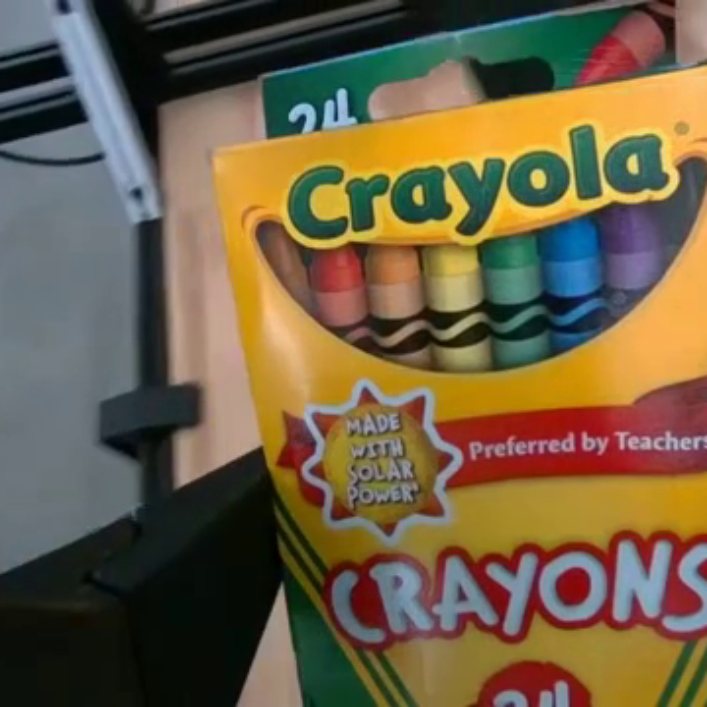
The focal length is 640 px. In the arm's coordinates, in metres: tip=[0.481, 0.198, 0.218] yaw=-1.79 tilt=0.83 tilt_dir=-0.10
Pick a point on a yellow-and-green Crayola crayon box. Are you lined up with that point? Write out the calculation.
Yellow-and-green Crayola crayon box: at (503, 393)
Going straight down, the gripper lands at: (507, 464)
Error right in the image: about 0.001 m
Error up in the image: about -0.002 m
Image right, in the arm's axes = (cos(yaw), sin(yaw)) = (cos(-1.79), sin(-1.79)) = (-0.217, -0.976)
Image up, in the arm's axes = (-sin(yaw), cos(yaw)) = (0.976, -0.217)
Move = error right * image right + error up * image up = 0.001 * (-0.217, -0.976) + (-0.002) * (0.976, -0.217) = (-0.002, -0.001) m
New position = tip + move = (0.481, 0.198) + (-0.002, -0.001) = (0.479, 0.197) m
Length of the move = sqrt((-0.002)^2 + (-0.001)^2) = 0.002 m
Lined up (within 0.02 m)? 0.002 < 0.02, so yes
